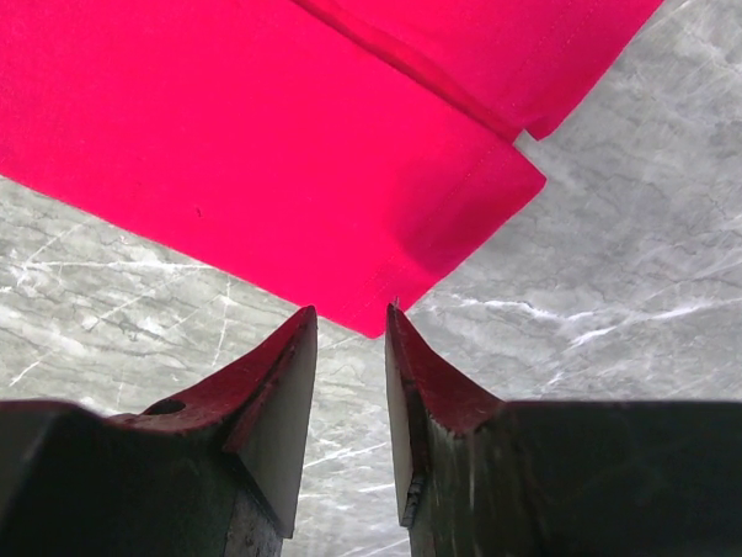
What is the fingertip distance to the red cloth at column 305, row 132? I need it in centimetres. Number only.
6.9
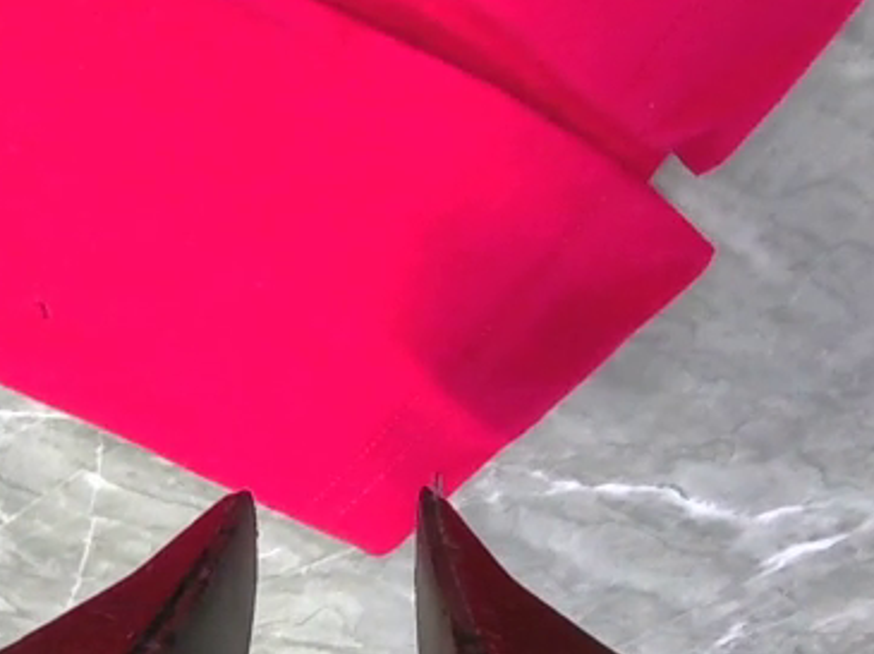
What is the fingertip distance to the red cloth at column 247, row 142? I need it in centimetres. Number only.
6.9
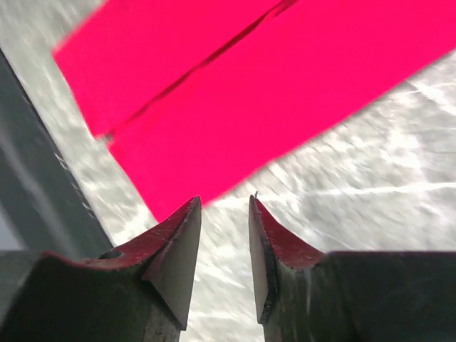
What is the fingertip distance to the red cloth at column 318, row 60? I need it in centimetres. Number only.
16.0
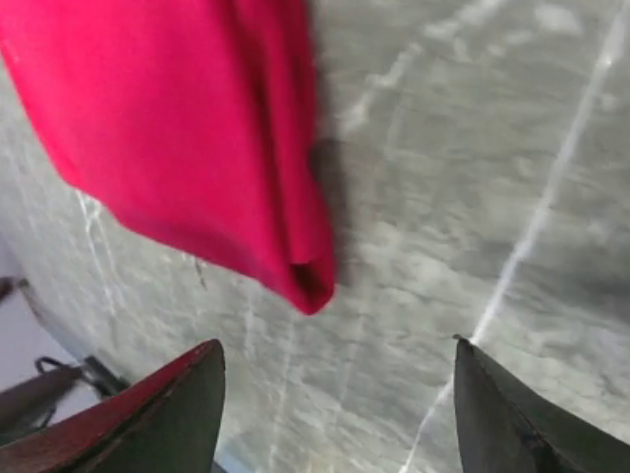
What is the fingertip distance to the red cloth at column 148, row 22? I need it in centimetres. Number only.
11.5
